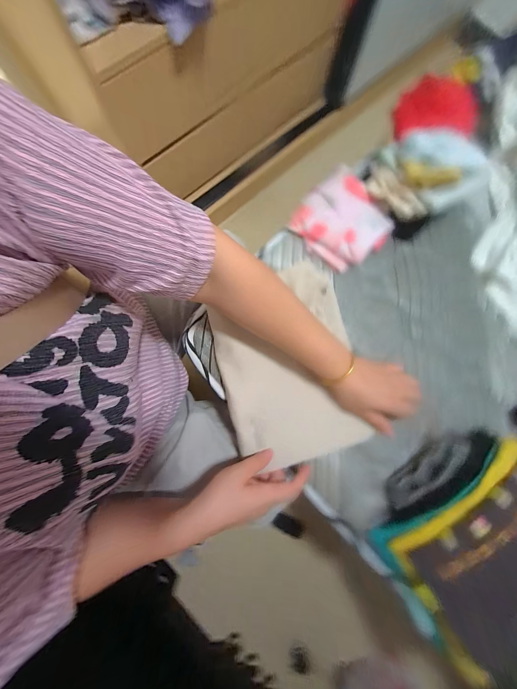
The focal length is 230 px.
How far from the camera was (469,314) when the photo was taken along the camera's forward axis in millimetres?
434

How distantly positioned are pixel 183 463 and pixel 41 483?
0.761ft

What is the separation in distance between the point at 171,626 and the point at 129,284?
1.042 metres

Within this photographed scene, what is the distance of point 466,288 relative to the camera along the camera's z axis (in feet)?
1.429

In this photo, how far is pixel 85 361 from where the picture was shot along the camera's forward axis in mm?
221

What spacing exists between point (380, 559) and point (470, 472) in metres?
0.192

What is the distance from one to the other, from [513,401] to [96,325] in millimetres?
675

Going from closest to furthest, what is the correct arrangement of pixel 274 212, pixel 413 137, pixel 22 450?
pixel 22 450
pixel 413 137
pixel 274 212

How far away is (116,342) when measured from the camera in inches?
10.04

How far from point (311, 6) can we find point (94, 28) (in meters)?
0.645

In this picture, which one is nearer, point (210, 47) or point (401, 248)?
point (401, 248)

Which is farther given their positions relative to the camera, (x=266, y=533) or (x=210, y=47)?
(x=266, y=533)

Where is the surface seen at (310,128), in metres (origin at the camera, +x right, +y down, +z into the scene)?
(0.232, -0.960, 1.007)

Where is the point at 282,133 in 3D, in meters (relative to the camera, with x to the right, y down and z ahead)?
(0.099, -0.894, 0.960)

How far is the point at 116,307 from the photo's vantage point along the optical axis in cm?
27.2

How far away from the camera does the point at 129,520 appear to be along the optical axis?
30.1cm

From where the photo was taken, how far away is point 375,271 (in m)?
0.428

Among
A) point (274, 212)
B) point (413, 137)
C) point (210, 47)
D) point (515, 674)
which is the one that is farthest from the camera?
point (274, 212)

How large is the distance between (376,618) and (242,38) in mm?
1819

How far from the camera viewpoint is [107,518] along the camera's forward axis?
0.998 ft

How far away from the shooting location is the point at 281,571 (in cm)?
92.6

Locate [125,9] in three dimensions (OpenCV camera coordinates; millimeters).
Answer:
(-276, -696, 470)

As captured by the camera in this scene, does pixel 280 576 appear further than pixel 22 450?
Yes
